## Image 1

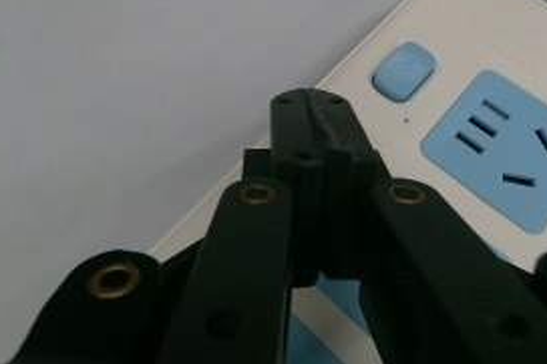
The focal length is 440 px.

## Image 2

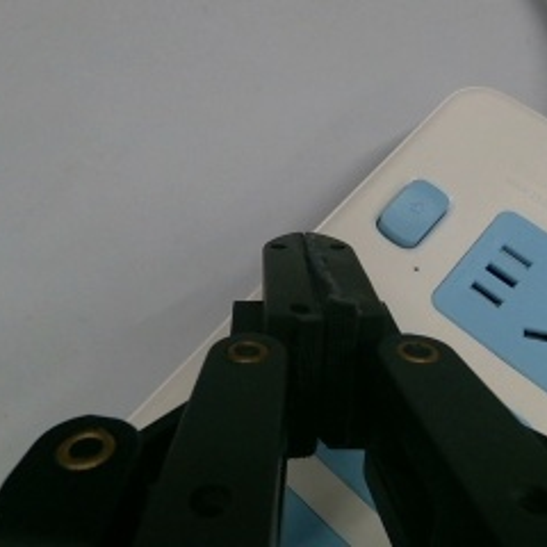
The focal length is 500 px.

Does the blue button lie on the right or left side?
right

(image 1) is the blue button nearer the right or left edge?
right

